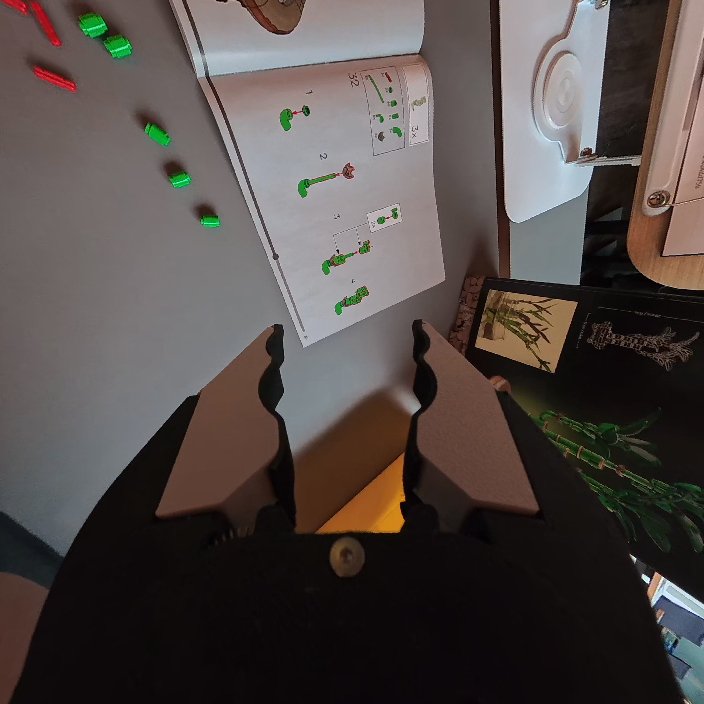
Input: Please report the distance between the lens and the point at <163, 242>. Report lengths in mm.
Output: ~200 millimetres
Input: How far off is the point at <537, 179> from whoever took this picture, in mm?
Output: ~342 millimetres
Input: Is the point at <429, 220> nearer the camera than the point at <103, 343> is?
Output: no
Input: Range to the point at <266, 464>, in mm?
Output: ~70 millimetres
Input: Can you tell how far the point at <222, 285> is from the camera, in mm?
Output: ~225 millimetres
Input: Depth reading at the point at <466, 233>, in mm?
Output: ~321 millimetres
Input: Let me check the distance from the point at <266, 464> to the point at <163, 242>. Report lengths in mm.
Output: ~196 millimetres
